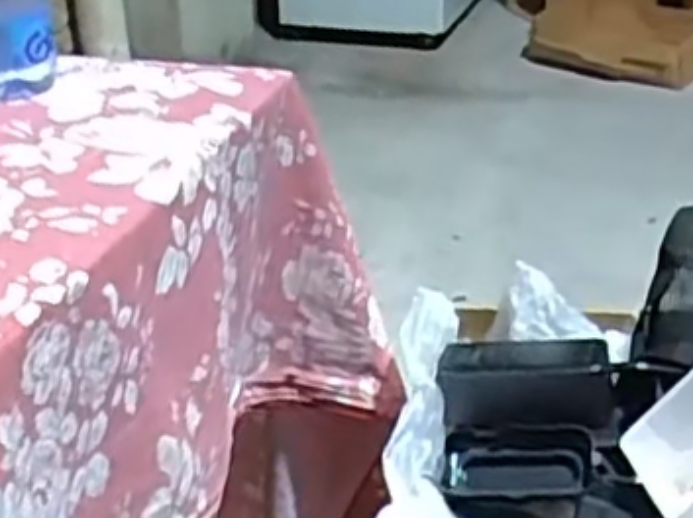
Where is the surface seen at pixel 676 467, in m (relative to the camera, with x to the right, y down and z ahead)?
(0.217, 0.137, 0.735)

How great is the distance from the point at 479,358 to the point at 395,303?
1.151 m

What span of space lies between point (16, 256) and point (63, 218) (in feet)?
0.136

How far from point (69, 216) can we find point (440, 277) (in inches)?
61.95

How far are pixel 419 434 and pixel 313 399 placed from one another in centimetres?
15.0

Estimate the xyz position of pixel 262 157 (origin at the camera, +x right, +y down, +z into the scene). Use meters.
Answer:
(-0.059, -0.072, 0.793)

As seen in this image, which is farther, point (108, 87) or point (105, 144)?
point (108, 87)

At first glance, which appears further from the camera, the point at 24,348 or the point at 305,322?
the point at 305,322

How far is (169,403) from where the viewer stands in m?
0.669

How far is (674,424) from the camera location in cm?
72.5

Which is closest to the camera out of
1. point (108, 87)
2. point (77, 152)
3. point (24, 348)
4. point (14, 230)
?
point (24, 348)

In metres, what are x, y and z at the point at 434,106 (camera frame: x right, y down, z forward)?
(0.218, -0.375, 2.723)

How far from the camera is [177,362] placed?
67.6 cm

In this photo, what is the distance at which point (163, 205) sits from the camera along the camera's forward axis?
2.106ft

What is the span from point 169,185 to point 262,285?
21.0 centimetres

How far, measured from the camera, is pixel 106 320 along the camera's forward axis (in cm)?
59.1

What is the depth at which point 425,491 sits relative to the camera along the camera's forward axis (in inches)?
28.55

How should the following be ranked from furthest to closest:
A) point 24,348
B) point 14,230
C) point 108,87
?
point 108,87 > point 14,230 > point 24,348

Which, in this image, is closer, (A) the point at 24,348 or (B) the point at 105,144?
(A) the point at 24,348

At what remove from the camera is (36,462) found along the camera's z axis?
0.549 m

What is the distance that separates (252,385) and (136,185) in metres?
0.278

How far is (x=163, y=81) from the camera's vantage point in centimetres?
80.8

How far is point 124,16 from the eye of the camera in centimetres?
282.9
